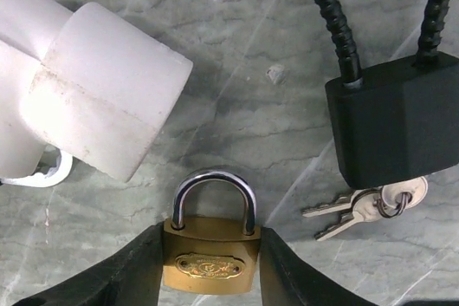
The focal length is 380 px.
- If the black ribbed hose near x=336, y=22 were moved to exactly where the key near x=365, y=212 is, would it look bigger in the photo?
- no
- In a coordinate system for this image where y increases upward, would the black ribbed hose near x=336, y=22 get a higher y value than the key near x=365, y=212?
- yes
- Compared with panning left, does panning the camera right carry less or more chance of the black ribbed hose near x=336, y=22 blocking the middle of the view?
- more
